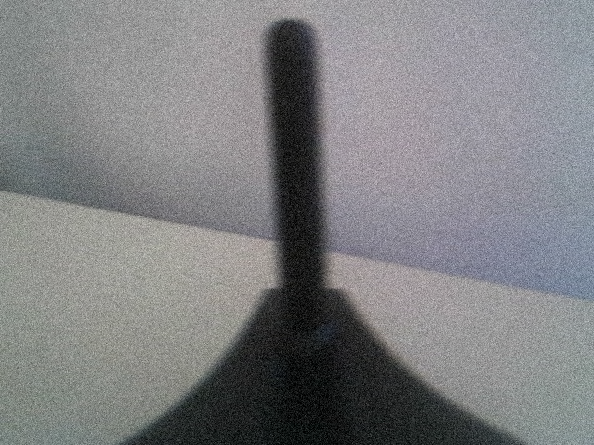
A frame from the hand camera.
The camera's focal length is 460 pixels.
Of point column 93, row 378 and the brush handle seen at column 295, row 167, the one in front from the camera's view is the brush handle seen at column 295, row 167.
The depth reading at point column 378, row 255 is twenty-four inches.
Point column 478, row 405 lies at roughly fourteen inches from the camera.
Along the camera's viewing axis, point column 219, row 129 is twenty-five inches out.
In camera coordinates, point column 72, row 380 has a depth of seventeen inches.
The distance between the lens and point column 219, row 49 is twenty-three inches.
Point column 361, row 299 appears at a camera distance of nineteen inches.
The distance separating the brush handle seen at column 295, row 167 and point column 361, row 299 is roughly sixteen inches.
